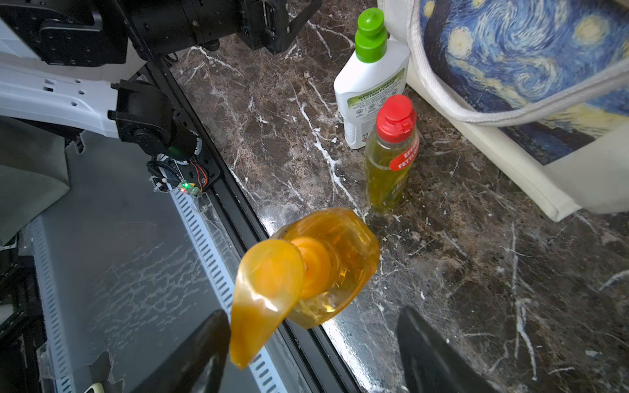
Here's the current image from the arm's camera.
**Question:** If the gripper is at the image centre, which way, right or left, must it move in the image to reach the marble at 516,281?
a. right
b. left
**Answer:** a.

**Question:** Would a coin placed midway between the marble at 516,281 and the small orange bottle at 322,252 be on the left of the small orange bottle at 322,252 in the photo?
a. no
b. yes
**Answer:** a.

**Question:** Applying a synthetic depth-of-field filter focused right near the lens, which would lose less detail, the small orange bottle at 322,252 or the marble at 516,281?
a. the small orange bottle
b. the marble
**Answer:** a.

